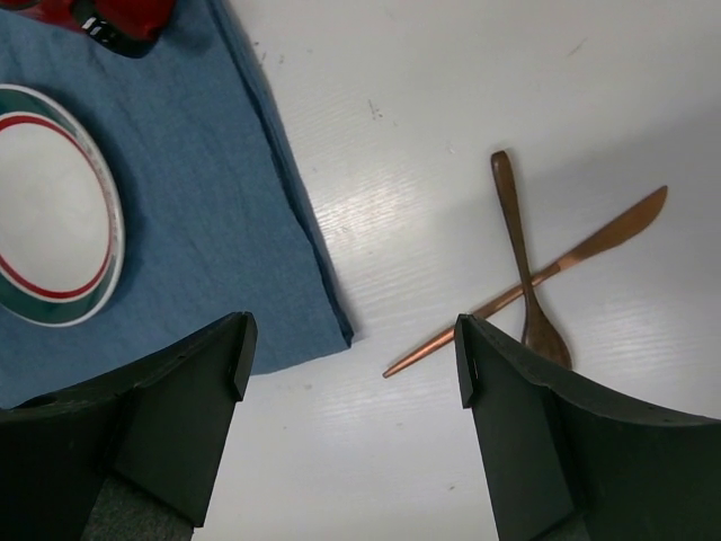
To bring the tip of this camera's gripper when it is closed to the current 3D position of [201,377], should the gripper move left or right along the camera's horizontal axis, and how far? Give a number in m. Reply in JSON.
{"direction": "left", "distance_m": 0.037}

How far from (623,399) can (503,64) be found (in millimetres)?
230

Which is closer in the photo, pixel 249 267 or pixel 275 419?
pixel 249 267

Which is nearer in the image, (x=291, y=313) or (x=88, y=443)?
(x=88, y=443)

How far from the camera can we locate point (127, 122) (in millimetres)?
333

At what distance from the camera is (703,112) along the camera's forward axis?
23.5 cm

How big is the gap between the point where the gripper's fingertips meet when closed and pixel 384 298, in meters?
0.165

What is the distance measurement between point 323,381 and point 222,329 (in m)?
0.227

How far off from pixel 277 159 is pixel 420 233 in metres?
0.112

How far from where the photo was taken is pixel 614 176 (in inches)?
10.01

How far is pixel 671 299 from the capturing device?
0.260 meters

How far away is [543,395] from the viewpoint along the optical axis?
0.266 ft

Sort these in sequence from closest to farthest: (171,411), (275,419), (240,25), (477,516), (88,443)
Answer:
(88,443)
(171,411)
(240,25)
(477,516)
(275,419)

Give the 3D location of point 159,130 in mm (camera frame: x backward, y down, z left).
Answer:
(-328, -102, 158)

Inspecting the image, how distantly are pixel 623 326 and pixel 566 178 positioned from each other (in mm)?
98

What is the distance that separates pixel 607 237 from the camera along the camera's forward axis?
0.262 m

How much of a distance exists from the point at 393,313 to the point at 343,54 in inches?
6.92

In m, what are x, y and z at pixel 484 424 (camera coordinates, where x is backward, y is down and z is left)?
(-0.121, 0.043, -0.031)

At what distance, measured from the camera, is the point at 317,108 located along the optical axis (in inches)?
11.65

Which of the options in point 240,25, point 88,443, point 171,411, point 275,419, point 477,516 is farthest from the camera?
point 275,419

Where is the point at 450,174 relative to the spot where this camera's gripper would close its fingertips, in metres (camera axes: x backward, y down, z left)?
(-0.132, -0.078, -0.056)

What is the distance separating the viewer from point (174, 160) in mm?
331

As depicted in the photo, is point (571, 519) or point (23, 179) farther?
point (23, 179)

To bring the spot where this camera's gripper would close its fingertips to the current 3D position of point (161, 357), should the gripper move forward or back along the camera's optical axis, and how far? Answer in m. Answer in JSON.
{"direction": "back", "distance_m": 0.047}

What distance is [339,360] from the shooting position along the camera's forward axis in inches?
13.22

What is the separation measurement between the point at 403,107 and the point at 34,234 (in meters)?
0.344

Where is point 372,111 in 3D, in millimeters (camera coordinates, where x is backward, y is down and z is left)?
(-286, -101, -1)
